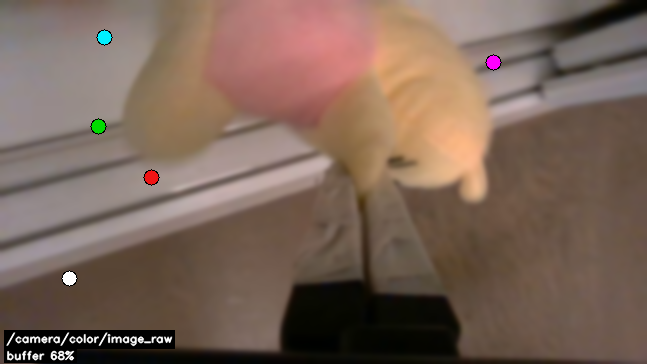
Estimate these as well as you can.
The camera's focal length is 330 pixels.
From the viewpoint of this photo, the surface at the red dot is 27.6 cm away.
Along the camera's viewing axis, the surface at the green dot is 25.9 cm out.
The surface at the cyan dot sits 25.3 cm from the camera.
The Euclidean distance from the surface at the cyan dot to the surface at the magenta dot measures 39.3 cm.
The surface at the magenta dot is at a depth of 38.4 cm.
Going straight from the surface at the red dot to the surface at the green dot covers 5.5 cm.
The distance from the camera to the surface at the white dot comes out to 31.5 cm.
